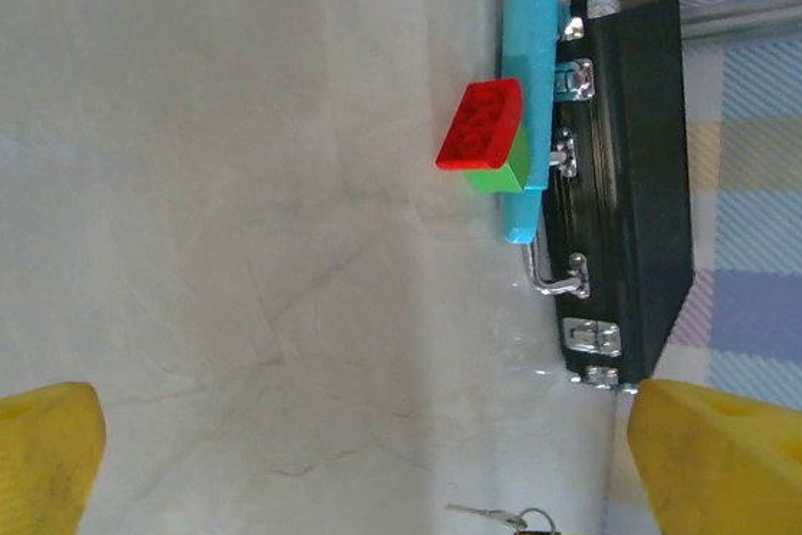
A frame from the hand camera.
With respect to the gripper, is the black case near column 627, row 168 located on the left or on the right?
right

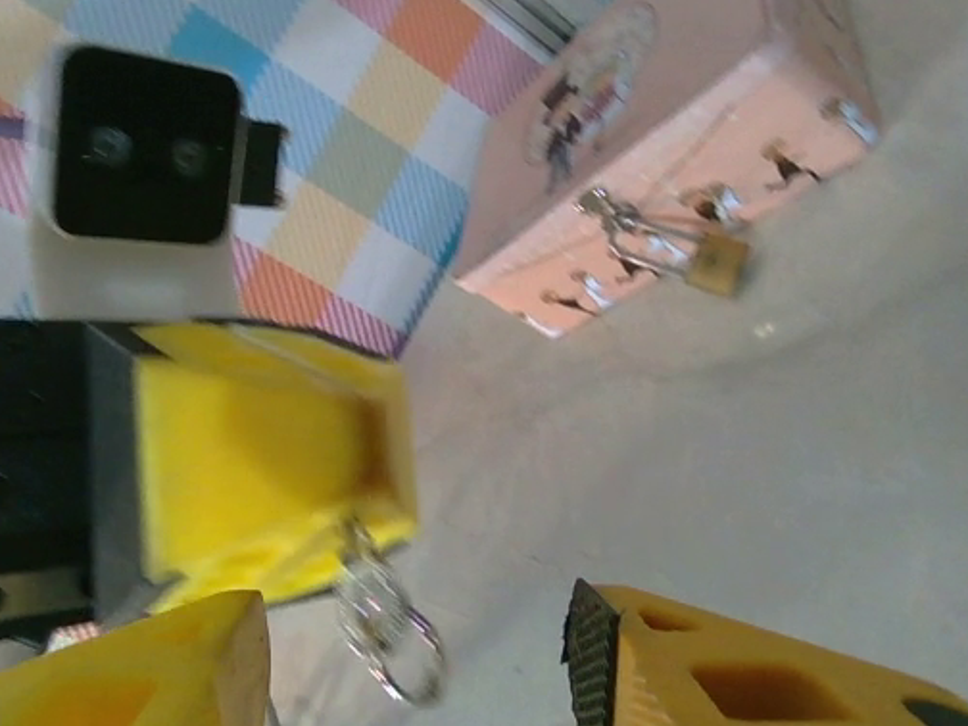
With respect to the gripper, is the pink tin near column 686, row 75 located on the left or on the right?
right

